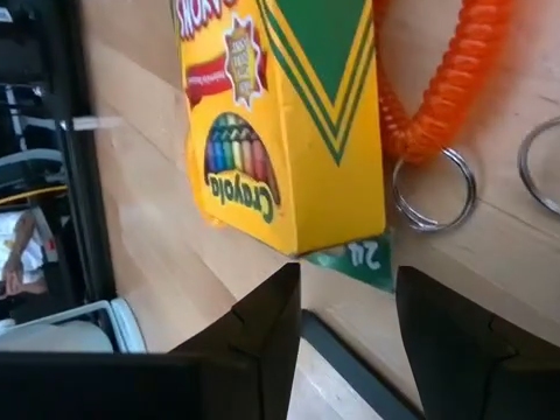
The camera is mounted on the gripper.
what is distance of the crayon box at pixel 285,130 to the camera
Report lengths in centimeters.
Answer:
8.5 centimeters
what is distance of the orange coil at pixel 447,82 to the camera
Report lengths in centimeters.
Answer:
7.9 centimeters
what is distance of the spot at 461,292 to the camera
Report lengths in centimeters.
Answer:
9.4 centimeters
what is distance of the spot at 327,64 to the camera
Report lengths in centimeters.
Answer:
8.5 centimeters
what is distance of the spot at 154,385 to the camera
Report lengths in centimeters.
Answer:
3.7 centimeters
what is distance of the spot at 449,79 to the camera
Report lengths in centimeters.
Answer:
7.8 centimeters
